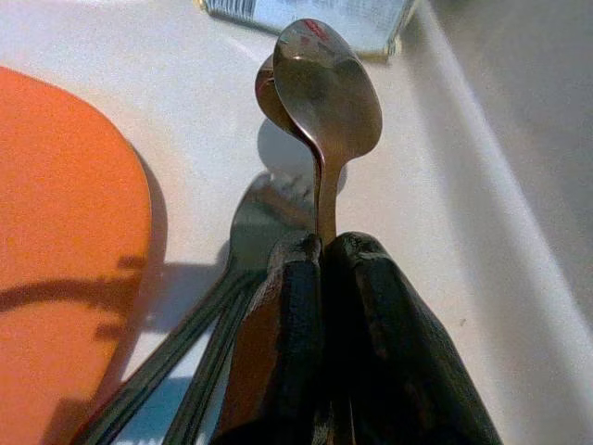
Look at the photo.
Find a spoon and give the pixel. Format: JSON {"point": [328, 103]}
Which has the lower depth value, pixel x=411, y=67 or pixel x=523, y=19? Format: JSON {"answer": "pixel x=523, y=19"}
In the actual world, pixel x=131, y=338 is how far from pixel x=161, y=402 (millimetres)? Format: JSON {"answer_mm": 21}
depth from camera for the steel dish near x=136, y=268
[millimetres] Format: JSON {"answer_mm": null}
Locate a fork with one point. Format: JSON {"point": [255, 232]}
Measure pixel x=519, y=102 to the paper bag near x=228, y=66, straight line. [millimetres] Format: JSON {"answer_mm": null}
